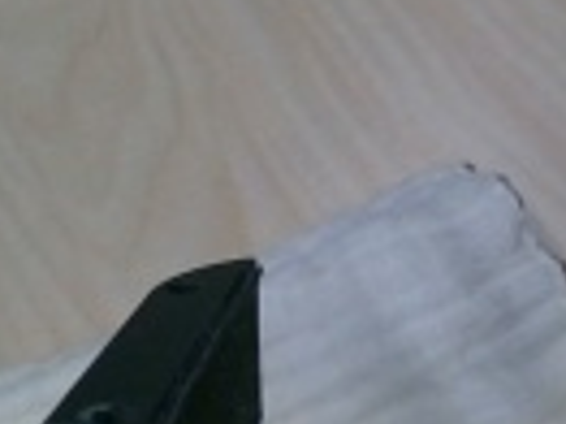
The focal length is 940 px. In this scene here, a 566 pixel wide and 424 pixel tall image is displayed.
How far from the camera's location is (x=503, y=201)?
17.5cm

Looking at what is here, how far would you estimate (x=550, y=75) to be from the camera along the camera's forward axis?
191 mm

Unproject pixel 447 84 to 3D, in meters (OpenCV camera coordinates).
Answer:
(0.035, -0.026, 0.194)

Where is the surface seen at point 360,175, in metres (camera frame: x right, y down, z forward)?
(0.016, -0.007, 0.184)

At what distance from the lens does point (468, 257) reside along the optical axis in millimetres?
169

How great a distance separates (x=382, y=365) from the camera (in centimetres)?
16.0

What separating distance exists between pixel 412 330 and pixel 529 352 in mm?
21

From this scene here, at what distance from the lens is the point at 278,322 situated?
16.8cm

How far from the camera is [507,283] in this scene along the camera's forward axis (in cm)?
16.5

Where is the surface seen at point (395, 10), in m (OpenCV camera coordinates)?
(0.026, -0.044, 0.209)

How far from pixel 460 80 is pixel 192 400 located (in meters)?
0.132

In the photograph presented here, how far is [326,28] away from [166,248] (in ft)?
0.205

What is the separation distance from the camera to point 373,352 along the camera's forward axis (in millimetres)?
162

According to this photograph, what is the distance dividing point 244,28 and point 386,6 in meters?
0.032

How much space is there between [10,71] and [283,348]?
0.095 m

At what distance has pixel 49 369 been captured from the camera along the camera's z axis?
0.171 meters

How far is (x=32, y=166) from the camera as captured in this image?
0.653 ft

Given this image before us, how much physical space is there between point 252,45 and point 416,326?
0.078m
